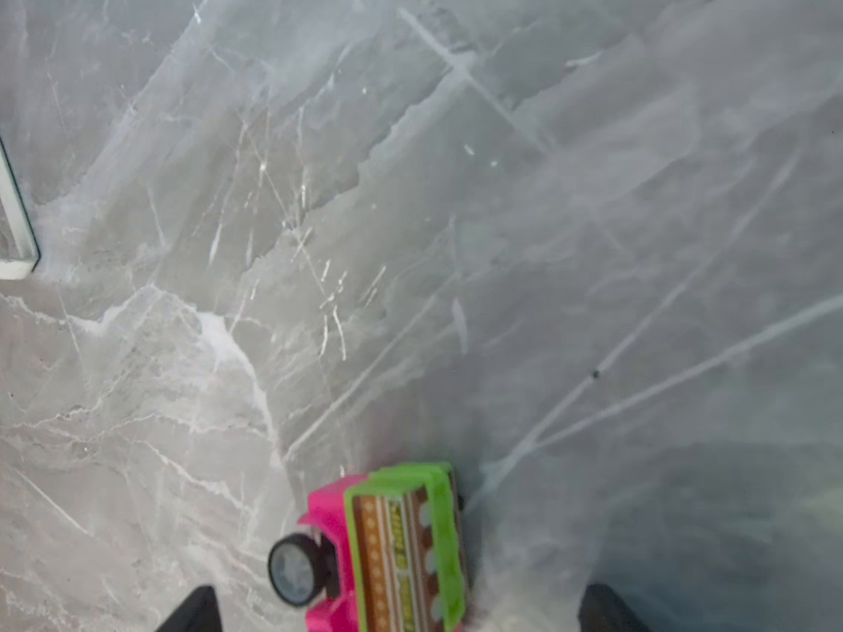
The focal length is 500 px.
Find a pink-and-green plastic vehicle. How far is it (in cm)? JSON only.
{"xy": [384, 557], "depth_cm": 9.4}
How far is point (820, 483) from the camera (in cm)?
8.1
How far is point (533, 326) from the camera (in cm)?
10.4
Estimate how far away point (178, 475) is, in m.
0.168
